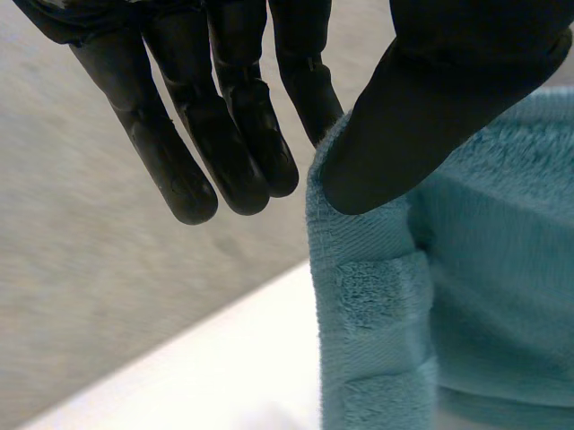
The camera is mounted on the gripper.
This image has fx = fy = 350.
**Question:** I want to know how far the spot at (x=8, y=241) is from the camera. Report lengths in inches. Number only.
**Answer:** 20.3

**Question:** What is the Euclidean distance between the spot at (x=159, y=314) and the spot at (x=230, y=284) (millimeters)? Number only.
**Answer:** 137

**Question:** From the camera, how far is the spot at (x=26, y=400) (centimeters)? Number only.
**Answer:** 52.3

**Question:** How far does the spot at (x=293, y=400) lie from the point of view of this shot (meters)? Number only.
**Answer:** 0.404

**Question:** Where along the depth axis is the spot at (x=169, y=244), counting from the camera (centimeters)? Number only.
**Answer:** 61.9

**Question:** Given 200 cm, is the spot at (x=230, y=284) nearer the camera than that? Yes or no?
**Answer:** Yes.

